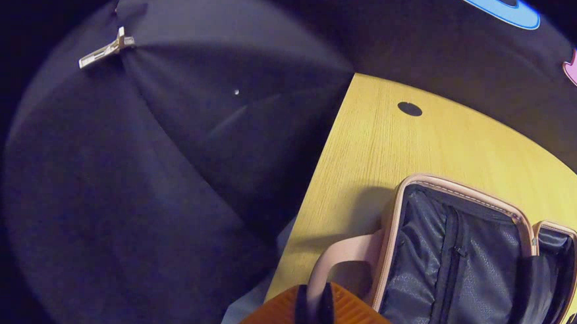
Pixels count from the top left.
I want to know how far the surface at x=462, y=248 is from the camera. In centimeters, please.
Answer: 16.0cm
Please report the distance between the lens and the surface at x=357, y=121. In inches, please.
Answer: 15.2in
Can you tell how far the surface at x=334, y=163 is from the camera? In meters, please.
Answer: 0.327m
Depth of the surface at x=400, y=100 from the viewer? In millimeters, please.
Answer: 426mm
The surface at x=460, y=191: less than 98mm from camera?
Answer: Nope
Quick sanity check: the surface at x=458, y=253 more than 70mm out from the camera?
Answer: Yep
